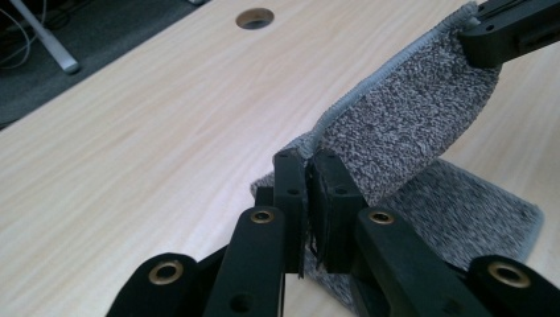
From where the picture was taken, the spot at [151, 49] is about 35.1 centimetres away.
As for the spot at [20, 243] and the spot at [101, 157], the farther away is the spot at [101, 157].
Measured from the camera, the spot at [44, 196] is 24.6 centimetres away.
The camera's distance to the spot at [390, 138] comes out to 11.6 centimetres.
The spot at [49, 260] has a depth from the camera of 21.4 centimetres.
The actual distance between the spot at [44, 196] and the spot at [94, 147] is close to 5.7 centimetres.
The camera is separated from the spot at [94, 147] by 27.1 centimetres.
